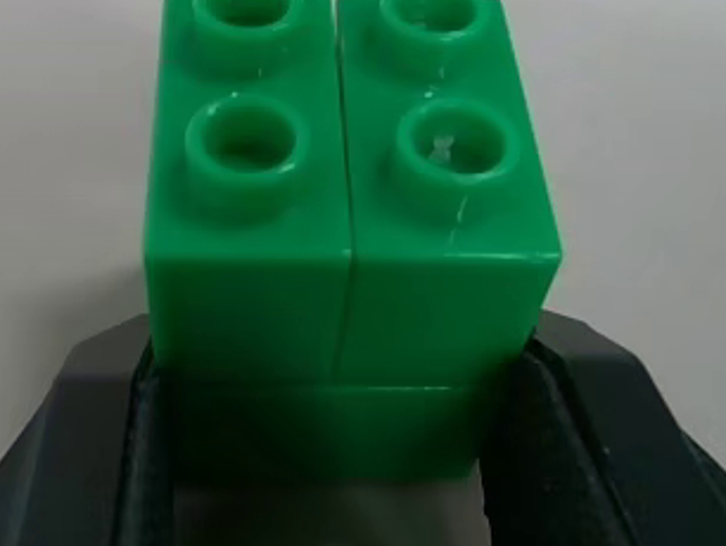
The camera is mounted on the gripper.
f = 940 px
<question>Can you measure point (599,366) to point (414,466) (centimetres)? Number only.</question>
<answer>2.5</answer>
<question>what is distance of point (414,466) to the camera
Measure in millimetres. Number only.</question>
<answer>98</answer>
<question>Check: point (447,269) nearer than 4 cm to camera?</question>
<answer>no</answer>
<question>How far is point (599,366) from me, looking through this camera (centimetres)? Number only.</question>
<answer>8.2</answer>
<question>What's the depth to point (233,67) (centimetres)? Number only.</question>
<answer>8.6</answer>
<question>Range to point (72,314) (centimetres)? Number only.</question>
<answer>10.7</answer>
